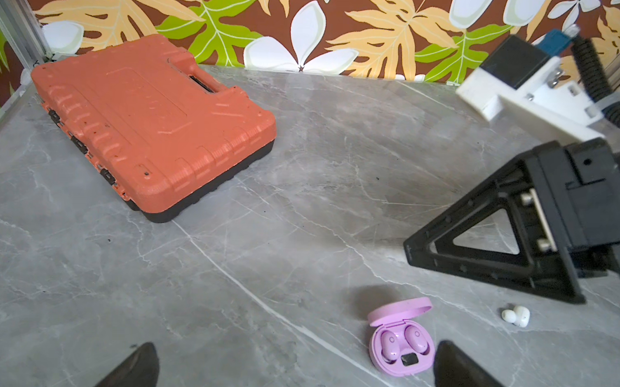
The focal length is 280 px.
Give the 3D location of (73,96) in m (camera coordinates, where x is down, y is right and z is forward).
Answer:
(-0.107, -0.279, 0.314)

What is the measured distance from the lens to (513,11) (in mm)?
565

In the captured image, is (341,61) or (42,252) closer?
(42,252)

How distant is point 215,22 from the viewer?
497 mm

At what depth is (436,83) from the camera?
2.022 ft

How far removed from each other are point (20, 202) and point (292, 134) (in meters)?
0.336

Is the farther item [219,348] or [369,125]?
[369,125]

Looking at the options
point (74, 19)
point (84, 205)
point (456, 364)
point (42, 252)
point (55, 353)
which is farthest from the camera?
point (74, 19)

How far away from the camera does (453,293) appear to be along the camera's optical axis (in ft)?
1.024

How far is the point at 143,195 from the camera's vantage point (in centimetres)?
25.9

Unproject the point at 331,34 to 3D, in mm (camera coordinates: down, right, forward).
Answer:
(-283, 38, 543)

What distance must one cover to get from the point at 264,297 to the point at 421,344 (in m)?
0.149

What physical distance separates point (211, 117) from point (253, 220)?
0.130 metres

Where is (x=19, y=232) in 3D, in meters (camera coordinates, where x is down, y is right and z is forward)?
(0.038, -0.296, 0.264)

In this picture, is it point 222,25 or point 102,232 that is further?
point 222,25

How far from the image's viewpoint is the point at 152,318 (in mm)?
241

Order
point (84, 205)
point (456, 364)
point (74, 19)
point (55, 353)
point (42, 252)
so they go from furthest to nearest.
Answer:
1. point (74, 19)
2. point (84, 205)
3. point (42, 252)
4. point (55, 353)
5. point (456, 364)

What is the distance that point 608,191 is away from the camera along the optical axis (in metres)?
0.133

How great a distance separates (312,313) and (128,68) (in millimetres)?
378

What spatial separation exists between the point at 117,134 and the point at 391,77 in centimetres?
54.1

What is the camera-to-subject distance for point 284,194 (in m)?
0.356

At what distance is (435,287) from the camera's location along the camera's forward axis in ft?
1.027

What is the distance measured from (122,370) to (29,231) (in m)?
0.304
